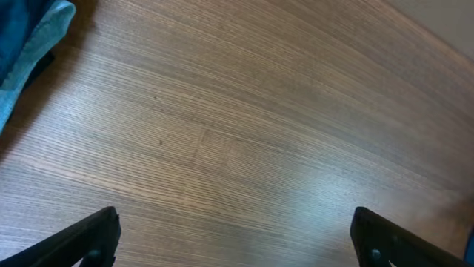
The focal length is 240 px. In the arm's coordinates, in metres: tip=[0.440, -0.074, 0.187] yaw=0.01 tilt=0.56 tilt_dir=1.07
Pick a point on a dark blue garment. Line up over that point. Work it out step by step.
Dark blue garment: pixel (22, 12)
Going straight down, the gripper lands at: (186, 165)
Offset right in the picture ≈ -0.137 m
Offset up in the picture ≈ 0.129 m
Picture right, in the arm's axes = (cos(yaw), sin(yaw)) = (cos(0.01), sin(0.01)) = (1.000, 0.010)
Picture up, in the arm's axes = (-sin(yaw), cos(yaw)) = (-0.010, 1.000)
Move = offset right · picture right + offset up · picture up = -0.137 · (1.000, 0.010) + 0.129 · (-0.010, 1.000) = (-0.138, 0.128) m
New position = tip + move = (0.440, -0.074) + (-0.138, 0.128) = (0.302, 0.054) m
Length of the move = √((-0.138)² + 0.128²) = 0.188 m
Lined up before the move (within 0.02 m)? 0.188 ≥ 0.02, so no
